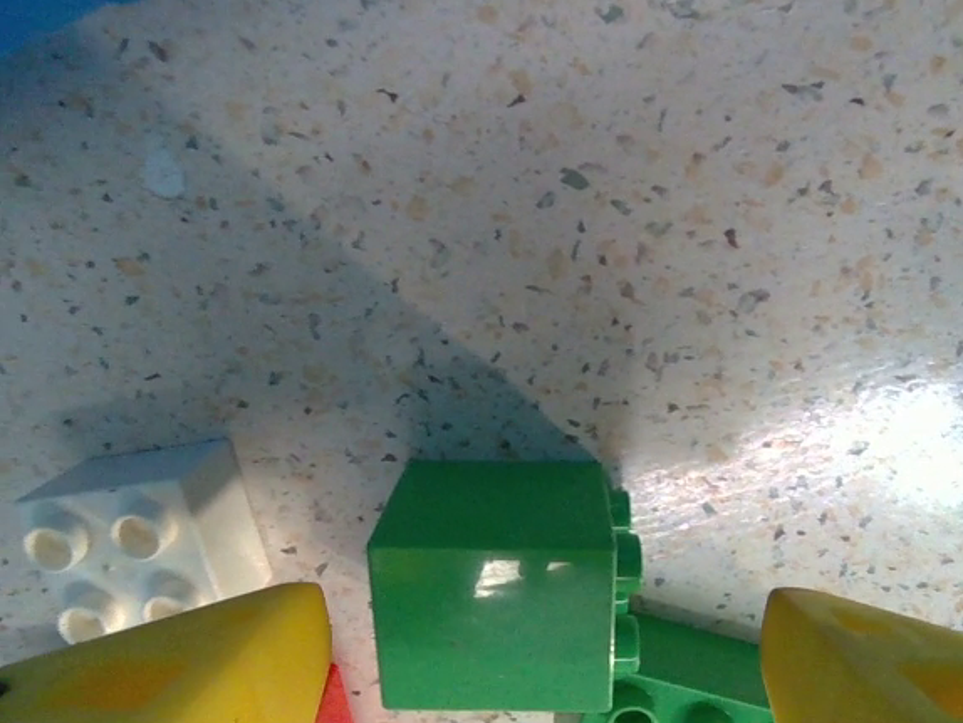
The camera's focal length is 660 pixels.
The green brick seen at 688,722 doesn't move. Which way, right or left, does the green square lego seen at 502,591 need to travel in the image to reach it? right
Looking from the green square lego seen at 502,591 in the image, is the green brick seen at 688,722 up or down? down
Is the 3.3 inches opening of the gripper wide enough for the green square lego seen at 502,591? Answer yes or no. yes
